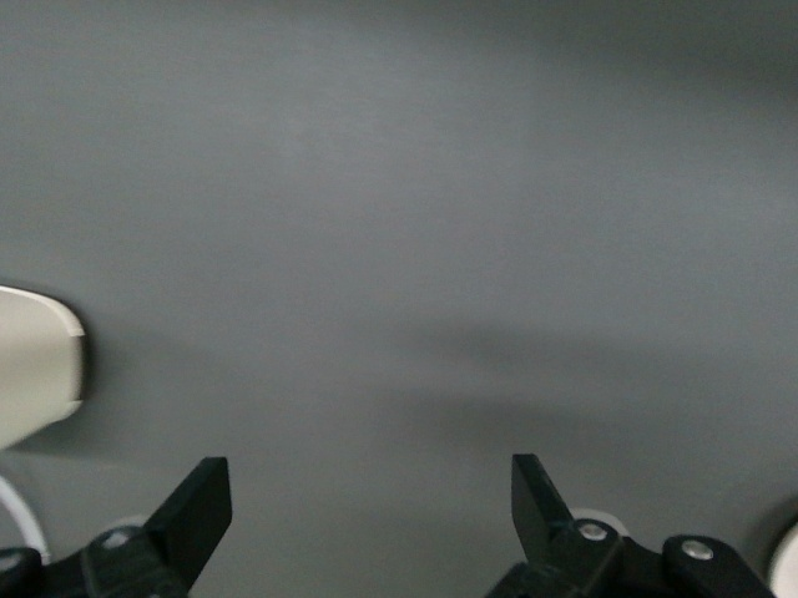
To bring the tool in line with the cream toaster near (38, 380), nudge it left.
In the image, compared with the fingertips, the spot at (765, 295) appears higher.
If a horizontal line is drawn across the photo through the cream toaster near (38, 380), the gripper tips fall below it.
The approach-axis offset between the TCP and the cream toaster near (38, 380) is 26.3 cm.
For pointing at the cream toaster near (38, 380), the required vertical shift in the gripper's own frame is down.
